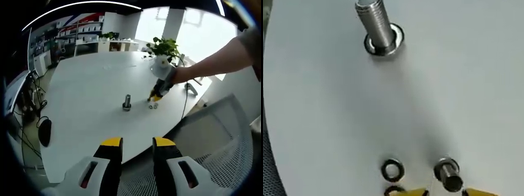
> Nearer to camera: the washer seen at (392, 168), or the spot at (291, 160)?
Of the washer seen at (392, 168) and the spot at (291, 160), the shallower in depth is the washer seen at (392, 168).
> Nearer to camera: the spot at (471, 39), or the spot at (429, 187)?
Of the spot at (471, 39) and the spot at (429, 187), the shallower in depth is the spot at (429, 187).
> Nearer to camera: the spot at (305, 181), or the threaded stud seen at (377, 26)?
Of the spot at (305, 181) and the threaded stud seen at (377, 26), the shallower in depth is the threaded stud seen at (377, 26).
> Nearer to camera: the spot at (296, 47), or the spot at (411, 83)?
Of the spot at (296, 47) and the spot at (411, 83), the shallower in depth is the spot at (411, 83).
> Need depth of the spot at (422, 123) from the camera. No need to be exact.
The spot at (422, 123) has a depth from the camera of 0.15 meters.
